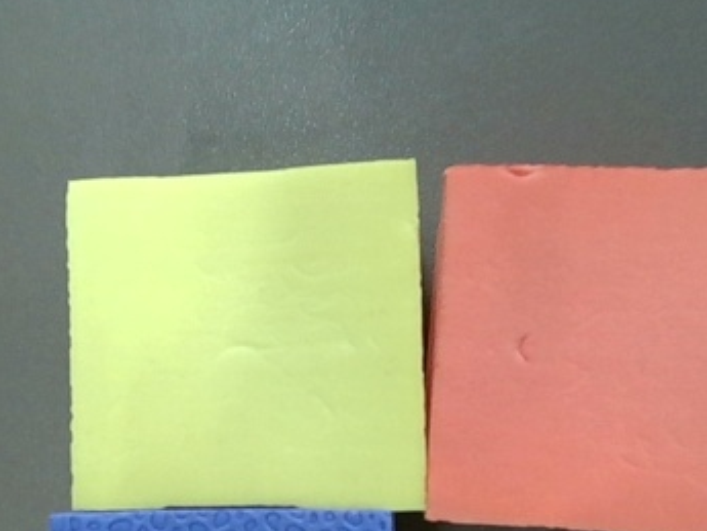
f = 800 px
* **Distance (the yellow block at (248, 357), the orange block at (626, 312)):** 0.06 m
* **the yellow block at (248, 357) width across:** 0.06 m
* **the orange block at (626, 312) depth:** 0.13 m
